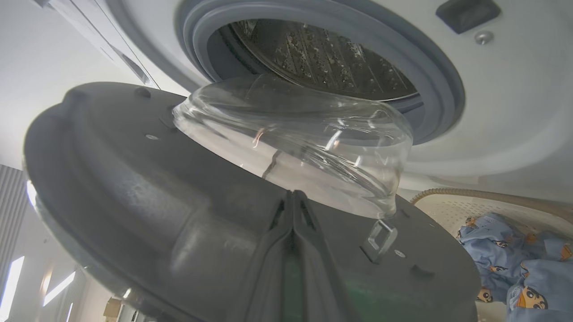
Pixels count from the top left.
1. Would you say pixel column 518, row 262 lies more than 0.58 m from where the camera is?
nope
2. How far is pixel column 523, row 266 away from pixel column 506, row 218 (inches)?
My estimate is 4.5 in.
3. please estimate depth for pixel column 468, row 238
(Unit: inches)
Depth: 16.6 in.
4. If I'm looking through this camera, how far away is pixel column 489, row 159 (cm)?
Its depth is about 27.7 cm.
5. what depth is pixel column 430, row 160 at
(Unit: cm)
Depth: 35.4 cm.
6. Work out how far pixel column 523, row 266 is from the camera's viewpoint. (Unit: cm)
Somewhere near 30.9 cm.
